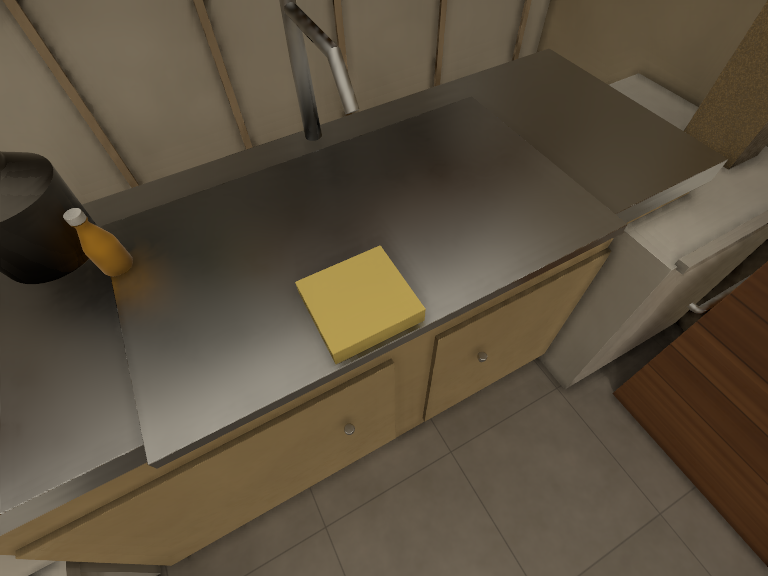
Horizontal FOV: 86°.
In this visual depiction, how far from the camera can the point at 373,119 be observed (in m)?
1.17

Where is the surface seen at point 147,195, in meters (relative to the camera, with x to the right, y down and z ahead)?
(-0.581, -0.227, 1.019)

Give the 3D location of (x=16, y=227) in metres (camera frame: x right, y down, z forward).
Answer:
(-0.611, -0.101, 0.689)

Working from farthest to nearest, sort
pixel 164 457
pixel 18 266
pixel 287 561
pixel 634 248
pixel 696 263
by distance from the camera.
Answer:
pixel 287 561
pixel 634 248
pixel 696 263
pixel 18 266
pixel 164 457

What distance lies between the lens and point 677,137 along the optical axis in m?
1.09

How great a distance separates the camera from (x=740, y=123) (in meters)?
1.12

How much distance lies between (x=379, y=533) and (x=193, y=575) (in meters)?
0.60

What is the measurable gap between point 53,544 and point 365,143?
3.529 feet

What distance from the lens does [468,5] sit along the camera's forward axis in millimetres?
1531

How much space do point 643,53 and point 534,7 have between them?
49.1 cm

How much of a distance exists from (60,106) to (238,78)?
1.629 feet

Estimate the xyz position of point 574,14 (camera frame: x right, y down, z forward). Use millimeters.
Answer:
(744, -1068, 1619)

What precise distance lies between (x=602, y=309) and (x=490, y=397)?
0.57m

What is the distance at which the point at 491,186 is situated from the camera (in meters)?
0.96

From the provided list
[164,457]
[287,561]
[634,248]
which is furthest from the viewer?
[287,561]

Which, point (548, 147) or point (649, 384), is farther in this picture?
point (649, 384)

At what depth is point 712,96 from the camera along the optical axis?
3.767ft

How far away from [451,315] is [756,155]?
45.24 inches

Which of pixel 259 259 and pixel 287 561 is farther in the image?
pixel 287 561

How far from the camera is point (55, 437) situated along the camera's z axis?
0.69 m

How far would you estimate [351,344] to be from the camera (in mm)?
693

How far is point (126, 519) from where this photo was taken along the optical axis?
872 mm

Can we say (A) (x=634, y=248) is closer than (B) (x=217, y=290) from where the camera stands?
No
